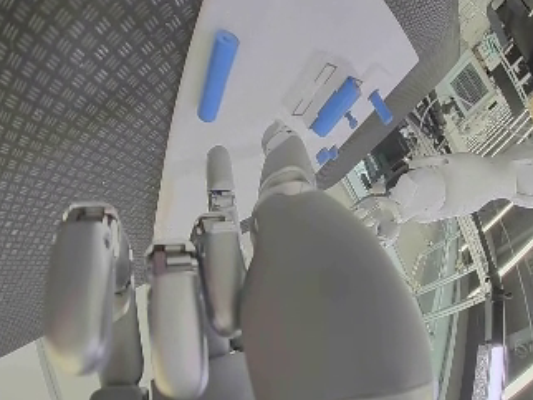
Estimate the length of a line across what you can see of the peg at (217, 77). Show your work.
Physical size ≈ 5.0 cm
Edge pixels: (207, 120), (228, 32)
Size in pixels = √((228 - 207)² + (120 - 32)²) = 90 px
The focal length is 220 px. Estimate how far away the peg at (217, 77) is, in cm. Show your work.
Depth = focal length × physical size / size in pixels = 220 × 5.0 / 90 = 12.2 cm
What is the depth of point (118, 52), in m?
0.089
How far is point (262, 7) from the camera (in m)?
0.113
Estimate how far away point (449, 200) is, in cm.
37.2
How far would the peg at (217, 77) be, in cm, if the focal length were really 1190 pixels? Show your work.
Depth = focal length × physical size / size in pixels = 1190 × 5.0 / 90 = 66.1 cm
